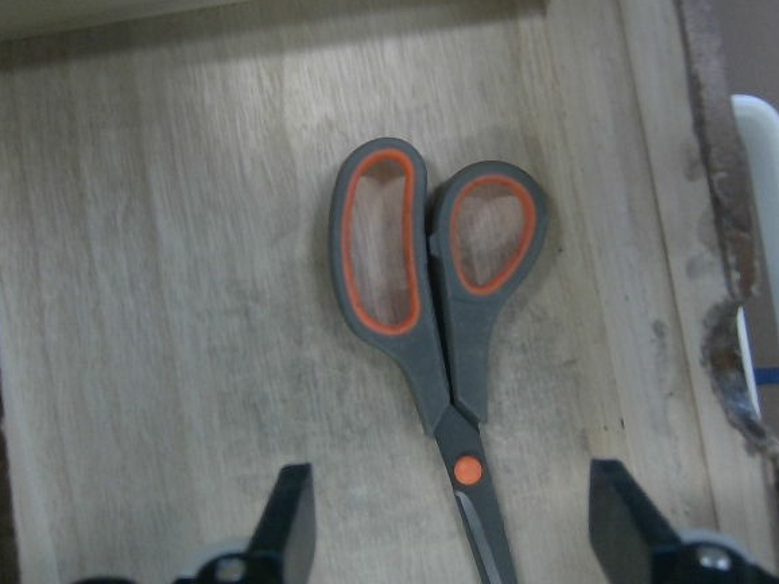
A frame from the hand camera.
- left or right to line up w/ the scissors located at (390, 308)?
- left
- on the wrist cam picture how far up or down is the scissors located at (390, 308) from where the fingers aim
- 1.3 in up
